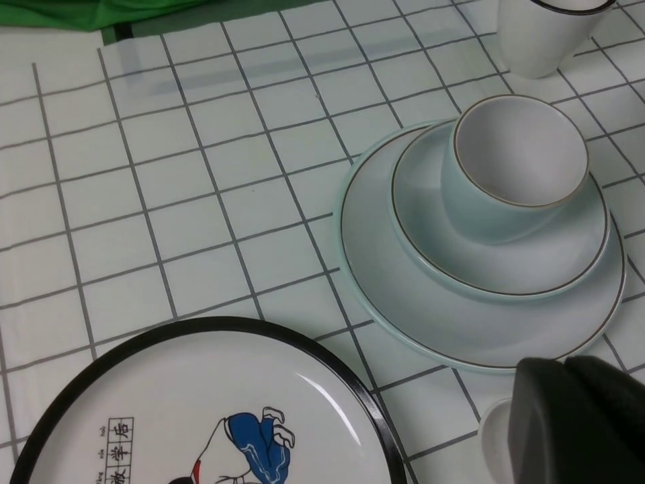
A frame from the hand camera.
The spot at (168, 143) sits 42.2 centimeters from the camera.
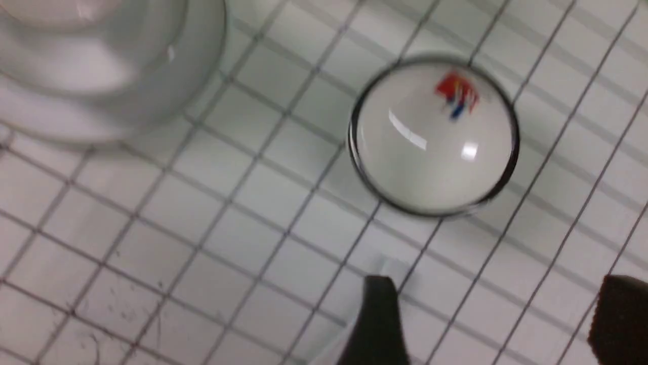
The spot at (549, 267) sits 36.3 centimeters from the camera.
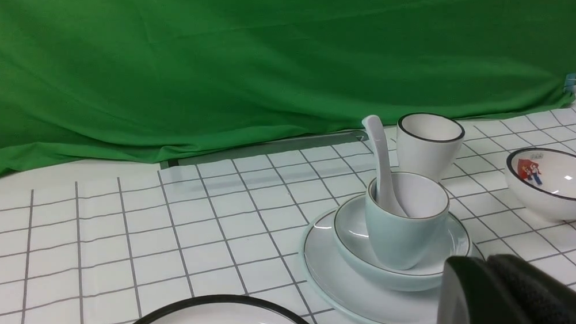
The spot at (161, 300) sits 46.7 centimeters from the camera.
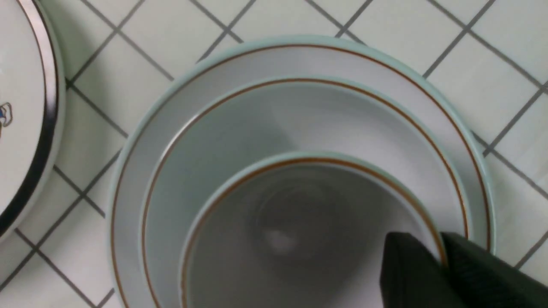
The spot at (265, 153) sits 18.1 centimeters from the camera.
